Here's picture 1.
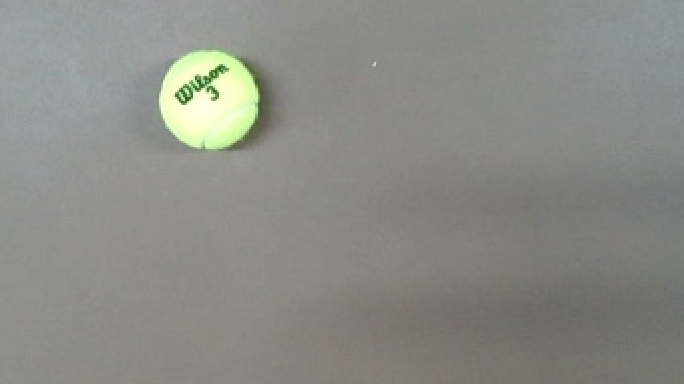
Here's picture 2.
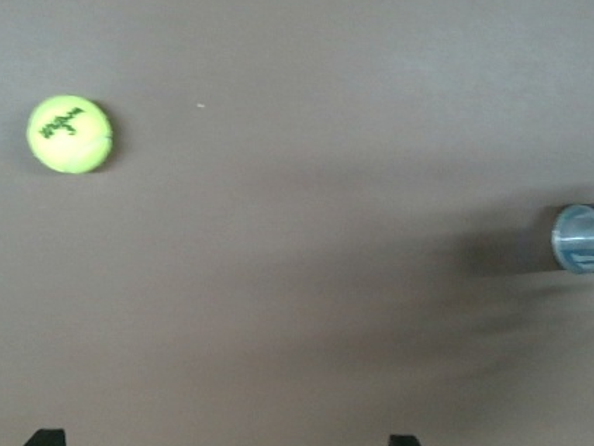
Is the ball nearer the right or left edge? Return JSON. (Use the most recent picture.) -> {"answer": "left"}
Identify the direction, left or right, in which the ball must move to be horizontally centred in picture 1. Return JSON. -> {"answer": "right"}
